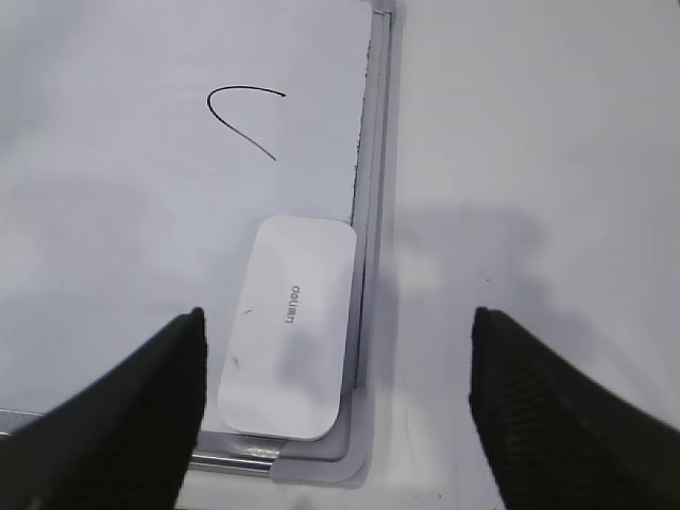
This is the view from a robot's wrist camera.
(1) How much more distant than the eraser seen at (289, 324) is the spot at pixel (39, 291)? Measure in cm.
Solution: 4.6
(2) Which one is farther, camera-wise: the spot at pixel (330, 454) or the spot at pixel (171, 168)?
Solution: spot at pixel (171, 168)
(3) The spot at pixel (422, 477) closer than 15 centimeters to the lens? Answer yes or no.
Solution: No.
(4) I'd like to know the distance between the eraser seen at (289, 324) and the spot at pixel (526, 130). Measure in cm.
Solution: 25.8
